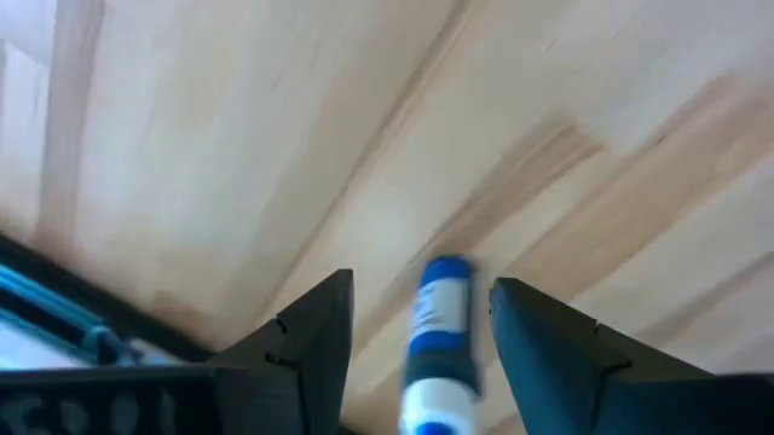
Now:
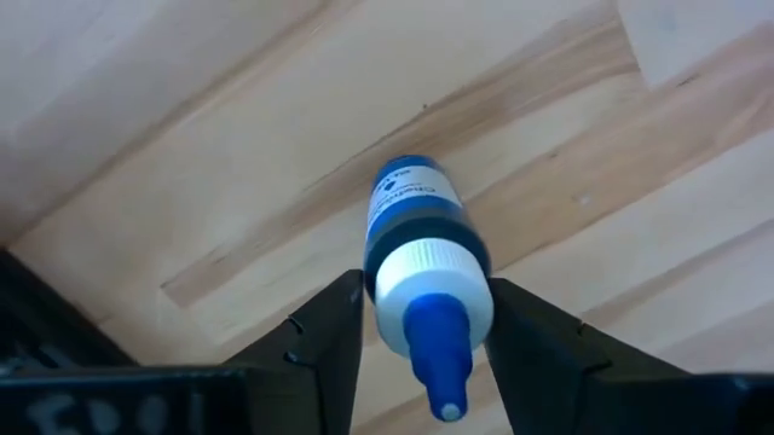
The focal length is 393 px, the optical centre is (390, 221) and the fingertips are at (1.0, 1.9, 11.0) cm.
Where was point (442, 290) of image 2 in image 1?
[439, 420]
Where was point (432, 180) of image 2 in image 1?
[446, 303]
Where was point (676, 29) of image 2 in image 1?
[628, 106]
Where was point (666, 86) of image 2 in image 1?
[640, 150]
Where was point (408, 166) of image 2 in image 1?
[435, 279]
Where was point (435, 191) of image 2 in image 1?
[444, 320]
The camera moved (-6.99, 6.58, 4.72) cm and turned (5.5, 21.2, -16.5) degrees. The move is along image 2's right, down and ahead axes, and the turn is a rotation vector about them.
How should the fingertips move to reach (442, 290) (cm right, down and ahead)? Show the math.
In image 1: (439, 420)
Lens distortion: small
Without the rotation = (439, 420) rotated by (-5.5, -21.2, 16.5) degrees = (219, 466)
Shift in x = 219 − 442 = -223 px
Pixels from centre = 219 − 390 = -171 px
Depth = (focal length × move right − pixels from centre × move ahead) ÷ shift = (393 × (-6.99) − (-171) × 4.72) ÷ (-223) = (-2747.07 − (-807.12)) ÷ (-223) = -1939.95 ÷ (-223) = 8.7 cm
Right of the camera = (x − centre x) × depth ÷ focal length = (442 − 390) × 8.7 ÷ 393 = 1.2 cm
Down from the camera = (y − centre y) × depth ÷ focal length = (290 − 221) × 8.7 ÷ 393 = 1.5 cm
Offset = (right, down, depth) − fingertips = (1.2, 1.5, 8.7) − (1.0, 1.9, 11.0) = (0.2, -0.4, -2.3) cm
Would the fingertips close on that exact spot? maybe
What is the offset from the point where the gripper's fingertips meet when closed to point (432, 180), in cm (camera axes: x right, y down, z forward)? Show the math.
In image 1: (446, 303)
Lens distortion: small
Without the rotation = (446, 303) rotated by (-5.5, -21.2, 16.5) degrees = (267, 338)
Shift in x = 267 − 432 = -165 px
Pixels from centre = 267 − 390 = -123 px
Depth = (focal length × move right − pixels from centre × move ahead) ÷ shift = (393 × (-6.99) − (-123) × 4.72) ÷ (-165) = (-2747.07 − (-580.56)) ÷ (-165) = -2166.51 ÷ (-165) = 13.1 cm
Right of the camera = (x − centre x) × depth ÷ focal length = (432 − 390) × 13.1 ÷ 393 = 1.4 cm
Down from the camera = (y − centre y) × depth ÷ focal length = (180 − 221) × 13.1 ÷ 393 = -1.4 cm
Offset = (right, down, depth) − fingertips = (1.4, -1.4, 13.1) − (1.0, 1.9, 11.0) = (0.4, -3.3, 2.1) cm
Would the fingertips close on that exact spot? no
